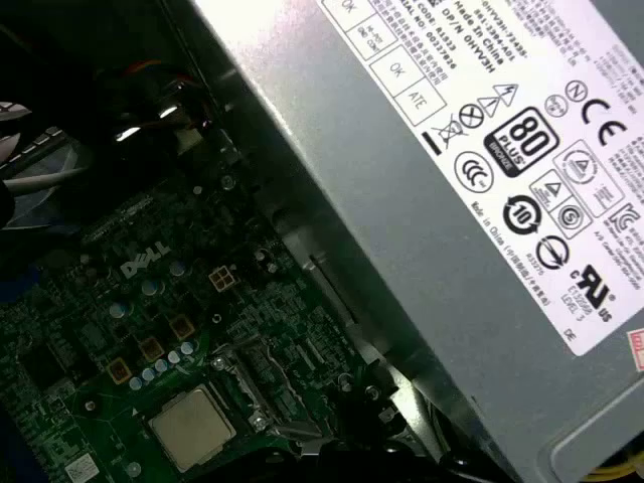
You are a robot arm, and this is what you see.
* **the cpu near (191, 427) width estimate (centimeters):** 3.3
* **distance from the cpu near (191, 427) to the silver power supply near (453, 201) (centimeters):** 17.9
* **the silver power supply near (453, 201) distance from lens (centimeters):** 6.9
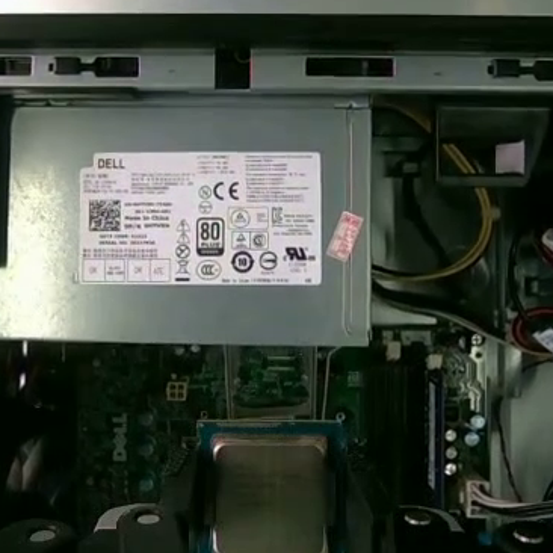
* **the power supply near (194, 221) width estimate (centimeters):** 7.8
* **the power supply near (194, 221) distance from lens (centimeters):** 19.2
